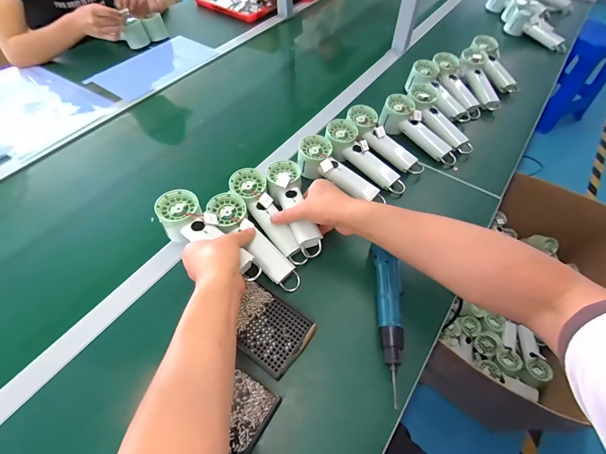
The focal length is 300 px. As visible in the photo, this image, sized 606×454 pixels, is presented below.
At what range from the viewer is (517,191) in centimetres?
106.6

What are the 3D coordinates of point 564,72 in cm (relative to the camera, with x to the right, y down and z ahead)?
(172.6, -101.9, 194.7)

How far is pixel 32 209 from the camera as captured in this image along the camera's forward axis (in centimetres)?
97.3

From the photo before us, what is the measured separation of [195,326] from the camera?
0.302 m

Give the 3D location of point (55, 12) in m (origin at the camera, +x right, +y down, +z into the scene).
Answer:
(-0.781, -0.678, 0.933)

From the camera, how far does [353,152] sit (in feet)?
1.920

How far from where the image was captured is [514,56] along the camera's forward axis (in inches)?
40.45

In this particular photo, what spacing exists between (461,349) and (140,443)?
3.202 feet

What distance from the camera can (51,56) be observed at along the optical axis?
88.4 cm

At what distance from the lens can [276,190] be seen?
525 millimetres

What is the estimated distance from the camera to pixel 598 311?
264 millimetres

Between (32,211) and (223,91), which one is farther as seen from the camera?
(223,91)

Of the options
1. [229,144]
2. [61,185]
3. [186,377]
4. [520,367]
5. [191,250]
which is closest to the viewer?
[186,377]

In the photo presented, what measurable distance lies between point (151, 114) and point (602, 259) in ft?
5.850

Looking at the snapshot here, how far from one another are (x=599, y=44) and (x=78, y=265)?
9.403 ft

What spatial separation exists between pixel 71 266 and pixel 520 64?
171.7 cm

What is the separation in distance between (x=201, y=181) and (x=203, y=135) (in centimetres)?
22.4

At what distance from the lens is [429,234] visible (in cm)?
37.1

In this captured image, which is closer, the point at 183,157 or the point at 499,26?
the point at 499,26

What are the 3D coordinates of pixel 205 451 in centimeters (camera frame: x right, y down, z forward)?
(-8.3, 19.0, 25.1)

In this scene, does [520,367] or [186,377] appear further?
[520,367]

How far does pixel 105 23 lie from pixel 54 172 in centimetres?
53.6

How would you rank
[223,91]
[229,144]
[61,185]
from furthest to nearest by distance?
[229,144], [223,91], [61,185]
